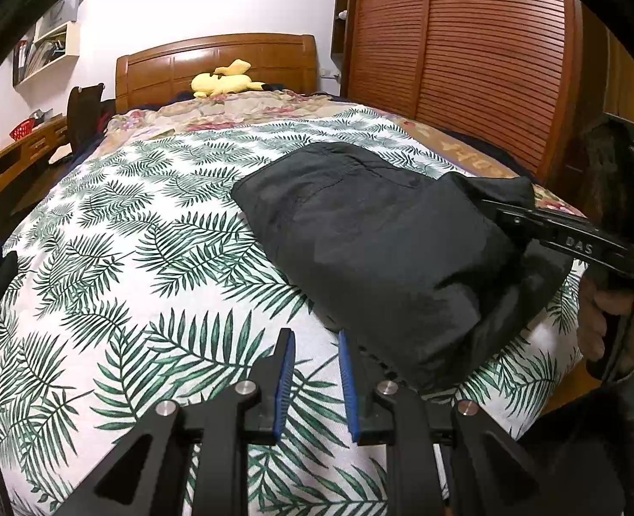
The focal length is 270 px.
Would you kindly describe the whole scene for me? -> A bed with a wooden headboard is covered by a white sheet with a green leaf print, and a dark folded cloth item and a yellow plush toy rest on it. Wooden louvered doors stand to the right, with a desk and a small wall shelf to the left. Black gripper jaws with blue edges reach in from the bottom, and a hand holds another black device at the right edge.
Could you estimate how far the wooden headboard located at [217, 64] is from the camera? -> Approx. 1.327 m
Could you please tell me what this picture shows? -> It shows a bedroom where a dark piece of folded fabric lies on a bed, with black gripper jaws in the foreground.
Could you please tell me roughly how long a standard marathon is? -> About 42.2 kilometres.
